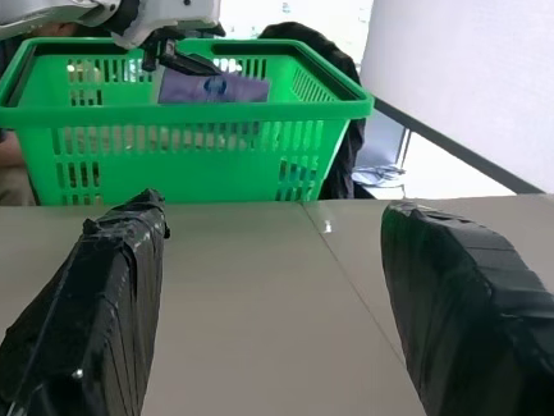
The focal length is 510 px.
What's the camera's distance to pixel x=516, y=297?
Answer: About 0.068 m.
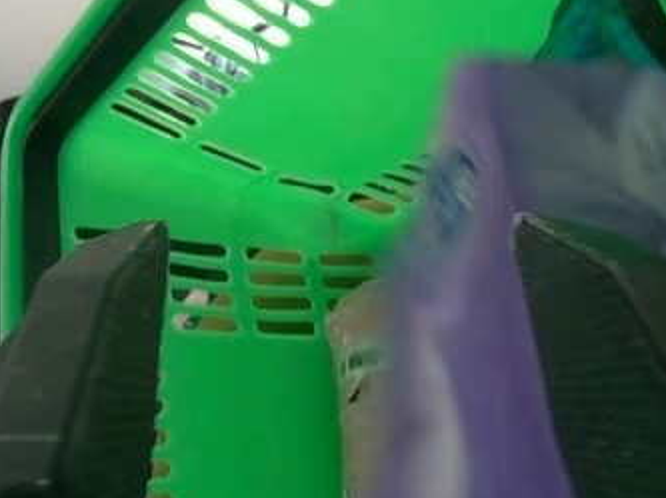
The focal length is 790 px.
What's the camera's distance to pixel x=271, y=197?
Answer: About 0.408 m.
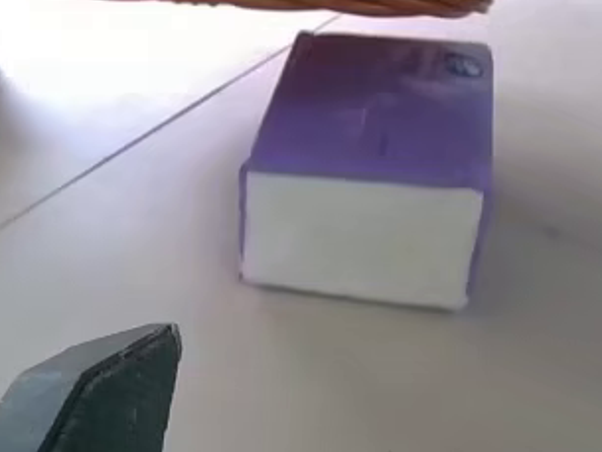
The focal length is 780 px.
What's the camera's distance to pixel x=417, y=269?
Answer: About 0.292 m.
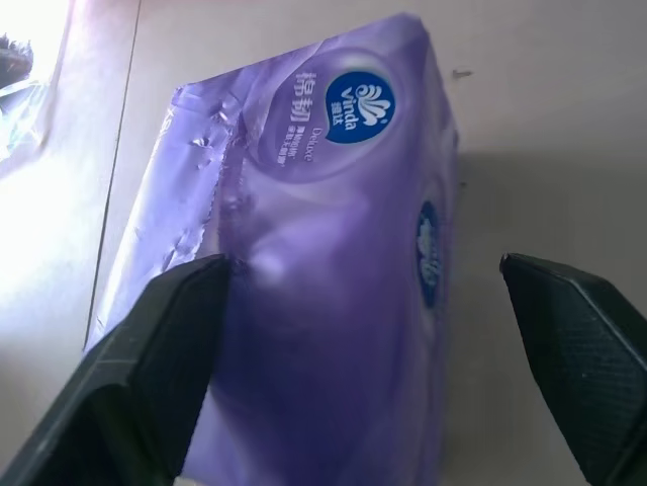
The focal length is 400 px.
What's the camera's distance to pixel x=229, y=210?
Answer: About 0.108 m.
